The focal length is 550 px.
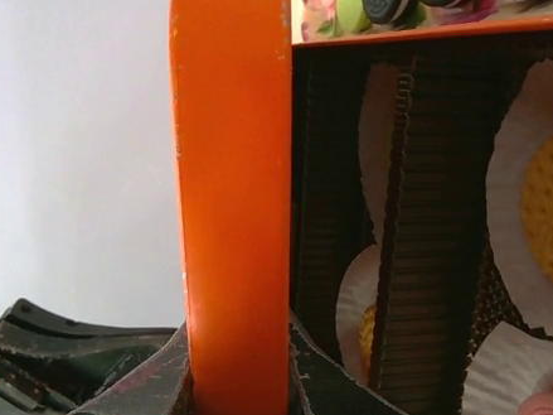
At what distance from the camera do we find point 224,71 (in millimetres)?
77

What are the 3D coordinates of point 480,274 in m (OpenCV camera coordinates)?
(0.085, 0.028, 0.230)

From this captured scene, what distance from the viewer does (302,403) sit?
82 millimetres

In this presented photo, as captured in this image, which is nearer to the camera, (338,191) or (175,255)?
(338,191)

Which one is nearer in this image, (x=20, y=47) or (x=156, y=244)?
(x=20, y=47)

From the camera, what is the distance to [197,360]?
0.089 metres

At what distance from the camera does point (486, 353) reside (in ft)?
0.710

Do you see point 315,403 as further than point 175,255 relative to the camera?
No

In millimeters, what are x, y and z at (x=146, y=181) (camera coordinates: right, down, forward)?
(-200, -40, 835)

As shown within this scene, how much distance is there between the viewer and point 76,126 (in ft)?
2.580

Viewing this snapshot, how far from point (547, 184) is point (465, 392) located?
101 mm

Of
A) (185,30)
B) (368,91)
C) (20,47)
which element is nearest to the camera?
(185,30)

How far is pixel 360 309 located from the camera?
0.318 m

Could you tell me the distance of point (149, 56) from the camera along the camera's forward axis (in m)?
0.780

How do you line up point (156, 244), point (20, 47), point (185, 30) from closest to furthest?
point (185, 30), point (20, 47), point (156, 244)

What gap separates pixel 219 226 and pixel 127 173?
775 millimetres

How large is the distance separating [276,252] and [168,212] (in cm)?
79.5

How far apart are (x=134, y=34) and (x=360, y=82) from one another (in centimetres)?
54.3

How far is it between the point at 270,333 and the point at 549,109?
0.445 feet

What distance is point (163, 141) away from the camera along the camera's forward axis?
822 millimetres

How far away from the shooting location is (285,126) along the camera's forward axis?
0.259ft

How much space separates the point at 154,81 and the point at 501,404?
27.21 inches

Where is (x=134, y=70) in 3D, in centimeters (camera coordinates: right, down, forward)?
(-20.4, -19.5, 78.1)
